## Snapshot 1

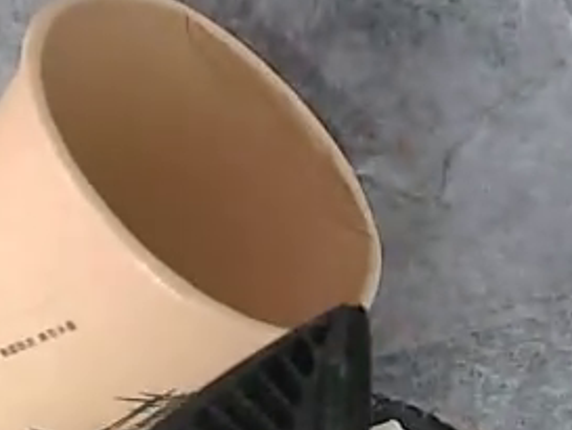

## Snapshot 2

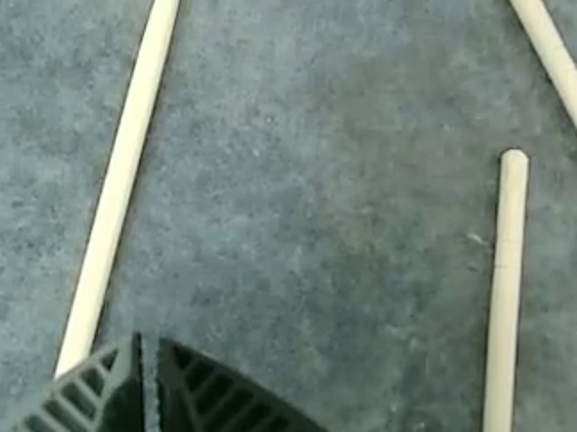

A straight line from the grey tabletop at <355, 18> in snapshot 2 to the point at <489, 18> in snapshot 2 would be 0.032 m long.
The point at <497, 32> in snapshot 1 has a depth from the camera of 0.193 m.
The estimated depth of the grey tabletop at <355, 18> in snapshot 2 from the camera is 0.178 m.
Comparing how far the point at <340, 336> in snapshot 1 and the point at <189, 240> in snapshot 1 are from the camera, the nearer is the point at <340, 336> in snapshot 1.
